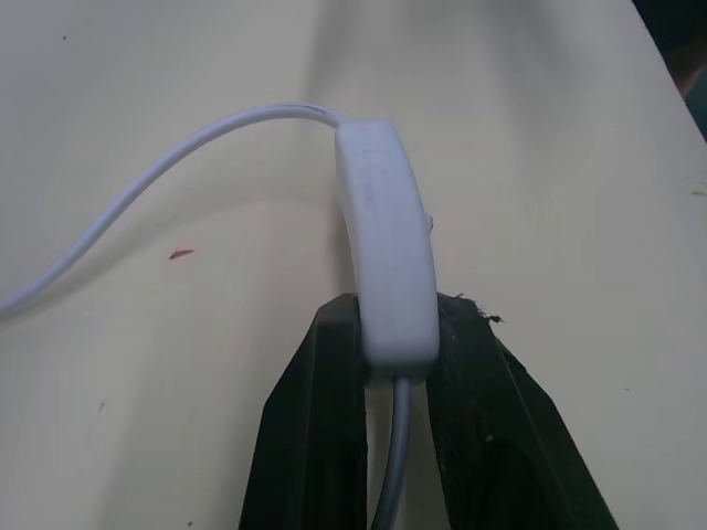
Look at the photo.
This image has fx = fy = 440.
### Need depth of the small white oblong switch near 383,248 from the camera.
7.8 centimetres

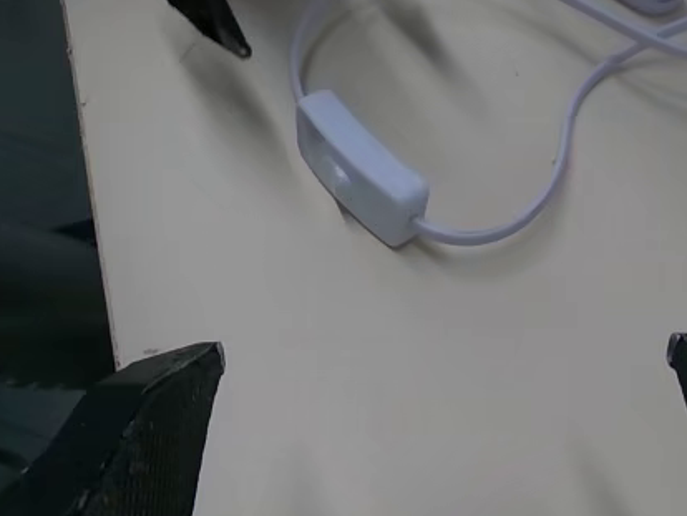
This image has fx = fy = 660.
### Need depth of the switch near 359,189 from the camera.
21.9 centimetres

